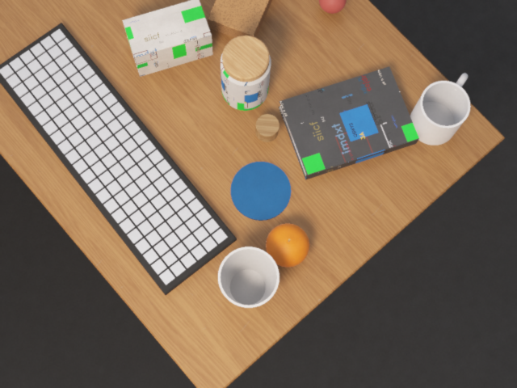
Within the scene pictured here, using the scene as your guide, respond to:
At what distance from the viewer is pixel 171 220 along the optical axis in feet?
3.952

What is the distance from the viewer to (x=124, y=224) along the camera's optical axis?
47.29 inches

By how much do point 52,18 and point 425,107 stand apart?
59.3cm

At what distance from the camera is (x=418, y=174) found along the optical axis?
1.250m

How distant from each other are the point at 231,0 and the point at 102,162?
318mm

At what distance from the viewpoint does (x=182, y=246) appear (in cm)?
119.5

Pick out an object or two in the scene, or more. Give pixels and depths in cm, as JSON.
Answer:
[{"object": "cylinder", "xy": [266, 128], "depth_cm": 123.3}, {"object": "book", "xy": [347, 122], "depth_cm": 124.2}]

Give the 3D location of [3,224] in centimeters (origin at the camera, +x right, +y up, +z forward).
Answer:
(-55.8, -6.6, 182.7)

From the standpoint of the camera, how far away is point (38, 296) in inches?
70.43

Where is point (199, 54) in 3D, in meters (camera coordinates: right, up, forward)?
(-0.089, 0.213, 1.273)

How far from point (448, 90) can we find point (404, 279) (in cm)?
68.5

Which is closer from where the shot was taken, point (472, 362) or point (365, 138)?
point (365, 138)

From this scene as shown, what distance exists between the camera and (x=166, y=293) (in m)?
1.182

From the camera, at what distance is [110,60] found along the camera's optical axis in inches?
50.55

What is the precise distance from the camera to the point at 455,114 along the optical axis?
1.262 meters

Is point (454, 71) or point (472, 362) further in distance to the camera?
point (454, 71)

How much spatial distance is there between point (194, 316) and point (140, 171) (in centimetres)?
22.5

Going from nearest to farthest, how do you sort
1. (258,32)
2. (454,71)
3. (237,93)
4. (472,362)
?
(237,93), (258,32), (472,362), (454,71)
